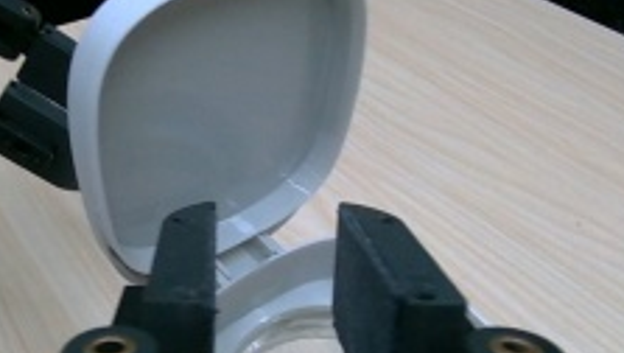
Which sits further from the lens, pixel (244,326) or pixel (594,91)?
Pixel (594,91) is deeper.
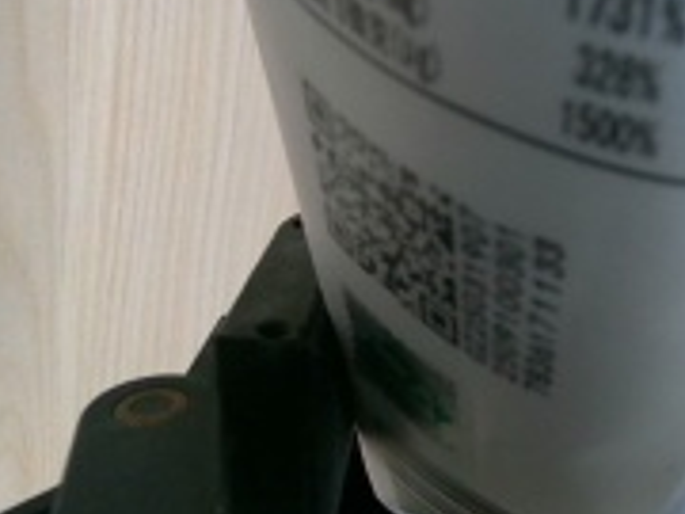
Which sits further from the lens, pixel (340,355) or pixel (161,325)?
Pixel (161,325) is deeper.
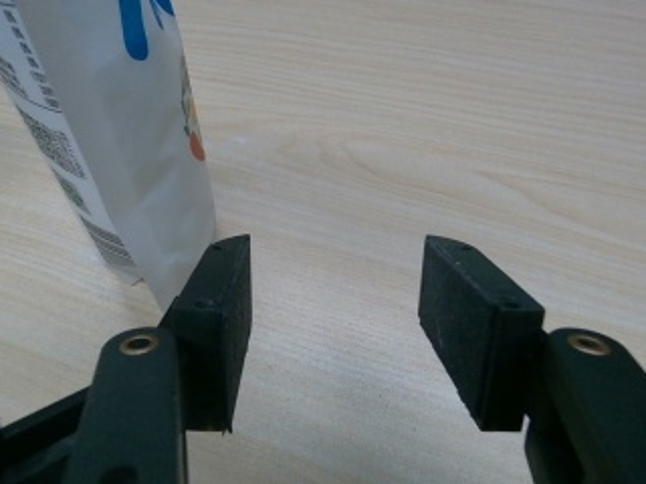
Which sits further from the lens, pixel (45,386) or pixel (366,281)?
Pixel (366,281) is deeper.
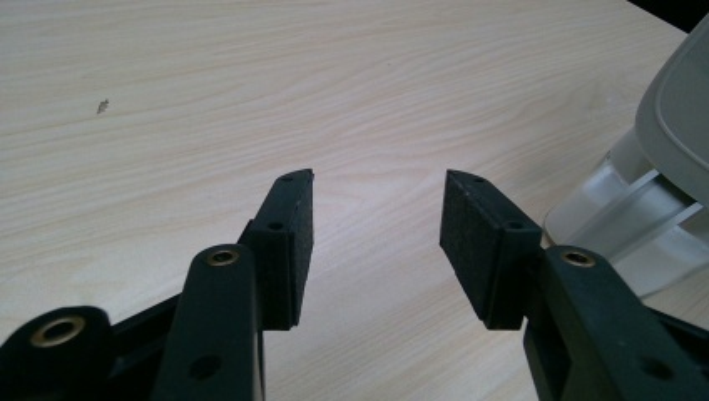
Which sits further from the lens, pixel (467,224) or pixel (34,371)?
Pixel (467,224) is deeper.
